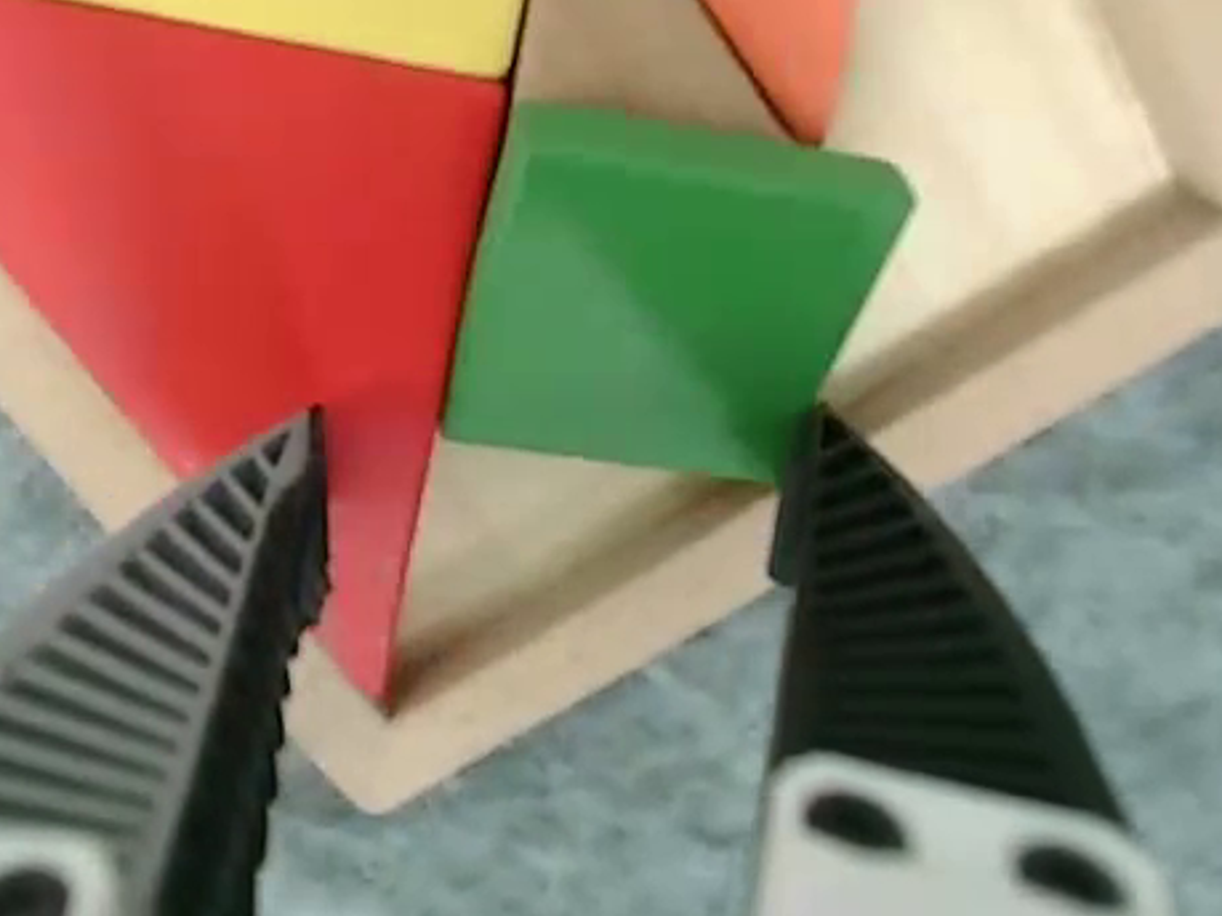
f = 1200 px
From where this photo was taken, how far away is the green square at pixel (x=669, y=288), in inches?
Approximately 4.4 inches.
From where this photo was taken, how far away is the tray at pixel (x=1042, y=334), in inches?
Approximately 4.9 inches.
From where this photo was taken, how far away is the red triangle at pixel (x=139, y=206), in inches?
Approximately 4.5 inches.
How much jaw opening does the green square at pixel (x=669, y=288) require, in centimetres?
Approximately 3.6 centimetres.
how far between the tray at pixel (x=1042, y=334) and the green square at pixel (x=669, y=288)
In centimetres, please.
Roughly 4.4 centimetres.
